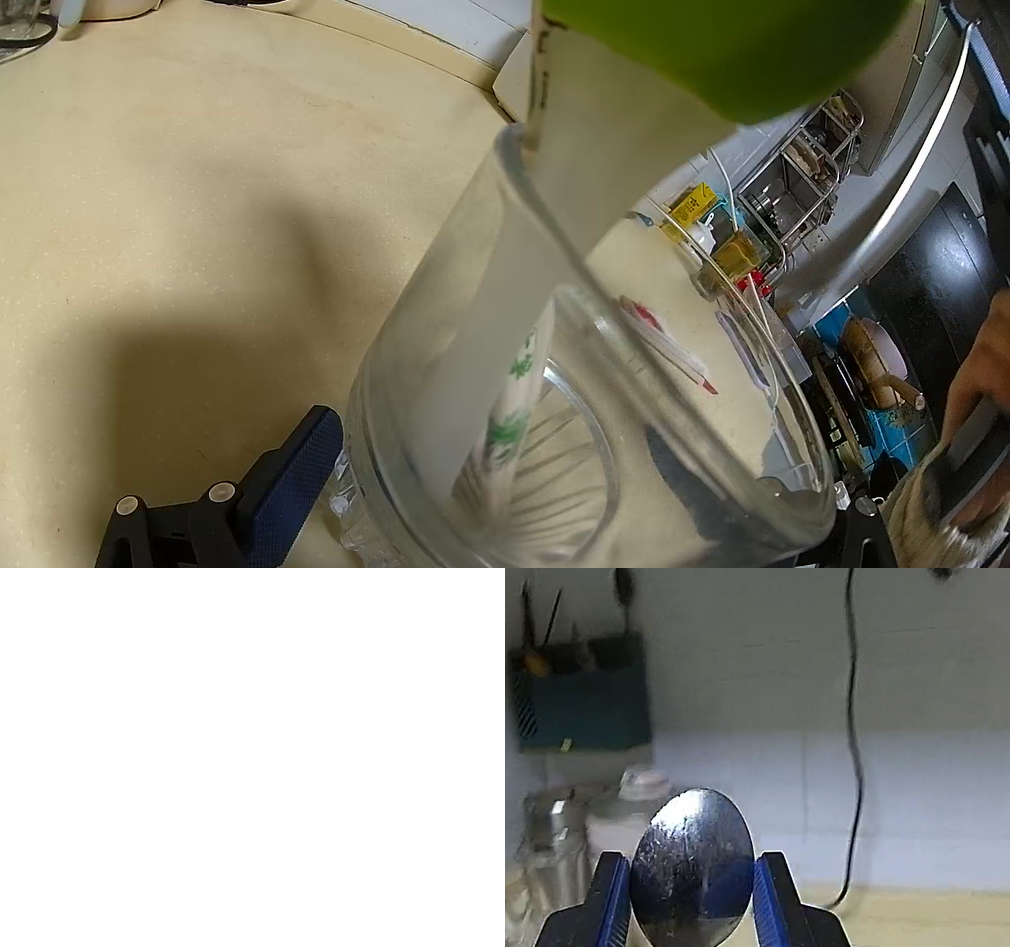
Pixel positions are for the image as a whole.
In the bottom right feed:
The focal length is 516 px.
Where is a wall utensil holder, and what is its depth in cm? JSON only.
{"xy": [581, 703], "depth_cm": 73.9}
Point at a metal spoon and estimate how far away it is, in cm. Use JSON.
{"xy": [691, 879], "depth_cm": 11.2}
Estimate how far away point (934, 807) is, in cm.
60.9
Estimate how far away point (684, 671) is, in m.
0.744
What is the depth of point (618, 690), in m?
0.713
